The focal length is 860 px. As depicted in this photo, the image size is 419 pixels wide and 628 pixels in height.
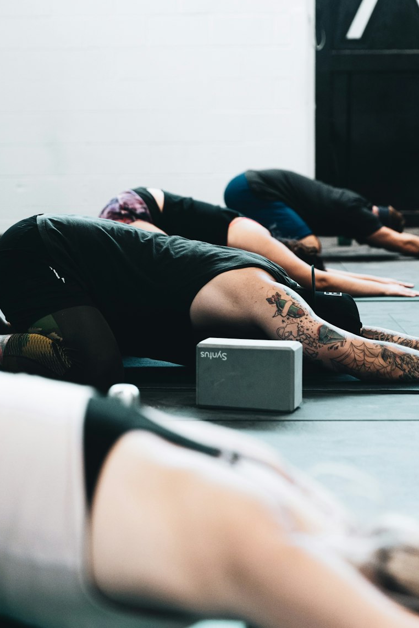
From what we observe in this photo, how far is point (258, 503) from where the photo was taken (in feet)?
2.73

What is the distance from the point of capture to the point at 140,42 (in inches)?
270

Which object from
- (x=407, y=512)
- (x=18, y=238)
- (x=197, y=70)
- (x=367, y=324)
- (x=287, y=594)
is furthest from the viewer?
(x=197, y=70)

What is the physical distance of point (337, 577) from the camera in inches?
32.3

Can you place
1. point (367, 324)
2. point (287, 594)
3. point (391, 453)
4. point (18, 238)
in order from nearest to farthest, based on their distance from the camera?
point (287, 594), point (391, 453), point (18, 238), point (367, 324)

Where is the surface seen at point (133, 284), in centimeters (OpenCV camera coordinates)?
(-22, -8, 249)

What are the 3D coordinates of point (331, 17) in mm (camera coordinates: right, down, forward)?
(960, -2337, 6868)

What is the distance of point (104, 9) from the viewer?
6816mm

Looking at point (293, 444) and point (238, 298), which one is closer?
point (293, 444)

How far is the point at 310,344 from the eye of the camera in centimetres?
255

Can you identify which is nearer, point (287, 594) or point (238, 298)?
point (287, 594)

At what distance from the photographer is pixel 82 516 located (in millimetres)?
858

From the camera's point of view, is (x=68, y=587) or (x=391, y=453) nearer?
(x=68, y=587)

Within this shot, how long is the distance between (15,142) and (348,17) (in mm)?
2847

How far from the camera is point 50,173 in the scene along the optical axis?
23.1 ft

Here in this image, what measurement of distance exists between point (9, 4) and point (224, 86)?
5.97 feet

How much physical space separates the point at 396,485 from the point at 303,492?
2.86 ft

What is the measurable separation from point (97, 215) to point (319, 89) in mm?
2047

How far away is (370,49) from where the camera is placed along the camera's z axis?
693 centimetres

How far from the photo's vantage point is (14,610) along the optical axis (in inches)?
36.4

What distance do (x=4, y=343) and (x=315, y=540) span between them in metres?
1.82

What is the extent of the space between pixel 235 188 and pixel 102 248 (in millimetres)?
2324

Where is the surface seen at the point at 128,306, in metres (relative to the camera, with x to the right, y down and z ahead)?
(-0.24, -0.02, 2.51)
